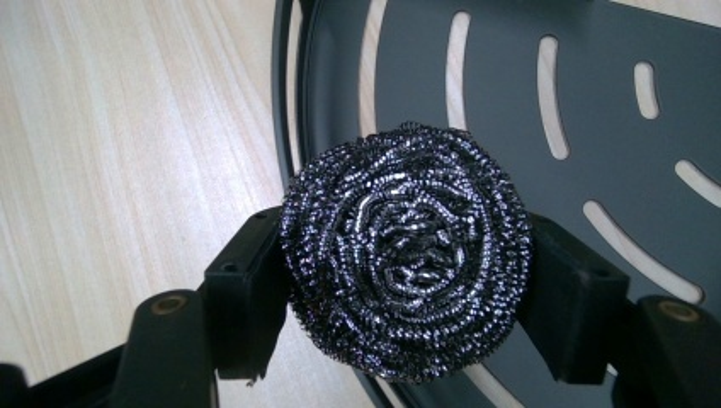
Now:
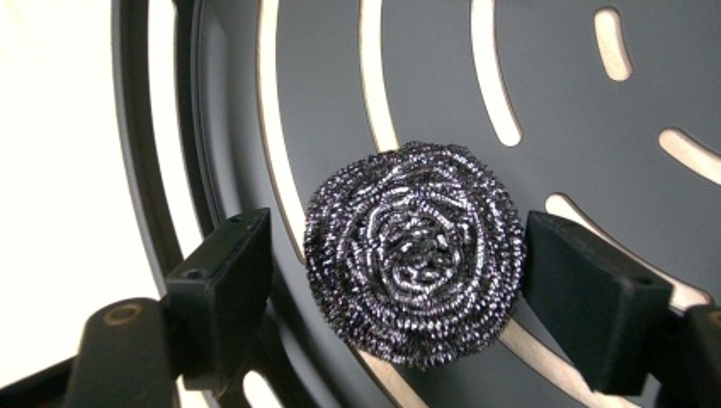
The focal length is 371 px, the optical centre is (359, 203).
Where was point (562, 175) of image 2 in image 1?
[598, 187]
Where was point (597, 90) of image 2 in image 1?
[631, 124]
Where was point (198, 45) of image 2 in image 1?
[310, 48]
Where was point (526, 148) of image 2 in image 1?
[572, 163]
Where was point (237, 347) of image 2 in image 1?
on the gripper
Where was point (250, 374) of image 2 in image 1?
hidden
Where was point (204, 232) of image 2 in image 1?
hidden
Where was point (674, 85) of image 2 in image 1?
[690, 127]
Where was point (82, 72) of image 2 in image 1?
[202, 58]
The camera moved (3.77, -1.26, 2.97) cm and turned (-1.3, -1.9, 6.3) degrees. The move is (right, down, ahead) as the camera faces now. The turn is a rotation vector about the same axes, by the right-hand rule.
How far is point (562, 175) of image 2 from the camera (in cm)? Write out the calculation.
Same point in image 1: (598, 187)
Lens distortion: small
With the camera's turn undone = (598, 187) rotated by (1.3, 1.9, -6.3) degrees = (613, 151)
Parallax in x = 613 - 562 = 51 px
Pixels from centre = 613 - 359 = 254 px
Depth = (focal length × move right - pixels from centre × move ahead) / parallax = (371 × 3.77 - 254 × 2.97) / 51 = (1398.67 - 754.38) / 51 = 644.29 / 51 = 12.6 cm
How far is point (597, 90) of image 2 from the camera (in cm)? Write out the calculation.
Same point in image 1: (631, 124)
Lens distortion: small
With the camera's turn undone = (631, 124) rotated by (1.3, 1.9, -6.3) degrees = (641, 82)
Parallax in x = 641 - 597 = 44 px
Pixels from centre = 641 - 359 = 282 px
Depth = (focal length × move right - pixels from centre × move ahead) / parallax = (371 × 3.77 - 282 × 2.97) / 44 = (1398.67 - 837.54) / 44 = 561.13 / 44 = 12.8 cm
